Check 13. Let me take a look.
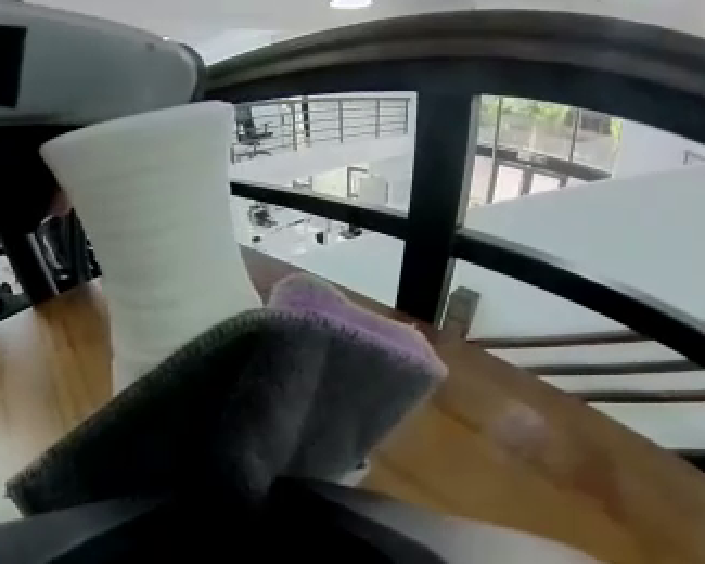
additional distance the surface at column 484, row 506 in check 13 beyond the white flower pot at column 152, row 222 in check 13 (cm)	11.1
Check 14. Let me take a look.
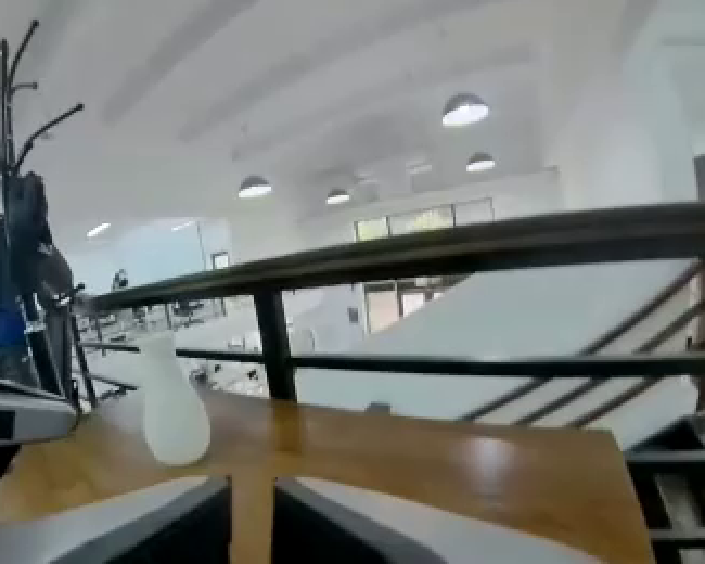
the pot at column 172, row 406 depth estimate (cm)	41.1
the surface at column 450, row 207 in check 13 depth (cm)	38.9
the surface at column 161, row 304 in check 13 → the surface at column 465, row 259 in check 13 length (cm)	37.5
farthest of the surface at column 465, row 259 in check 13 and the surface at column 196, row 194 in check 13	surface at column 465, row 259 in check 13
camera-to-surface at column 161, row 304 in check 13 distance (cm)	8.9
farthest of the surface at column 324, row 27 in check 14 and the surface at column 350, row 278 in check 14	surface at column 324, row 27 in check 14
